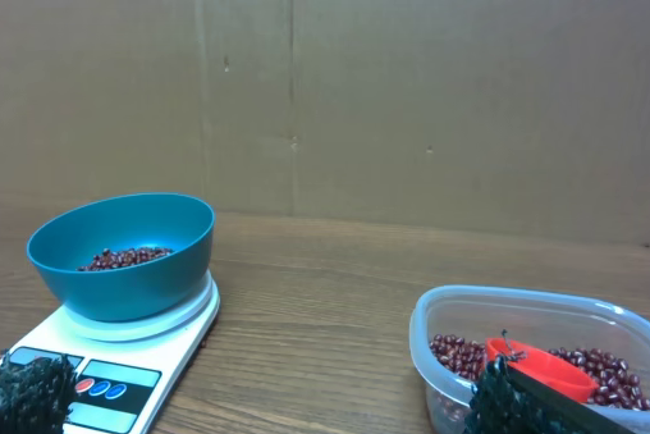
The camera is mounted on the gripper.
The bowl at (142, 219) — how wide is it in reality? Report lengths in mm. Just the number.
139
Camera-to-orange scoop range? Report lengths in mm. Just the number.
286
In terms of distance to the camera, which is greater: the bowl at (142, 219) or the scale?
bowl
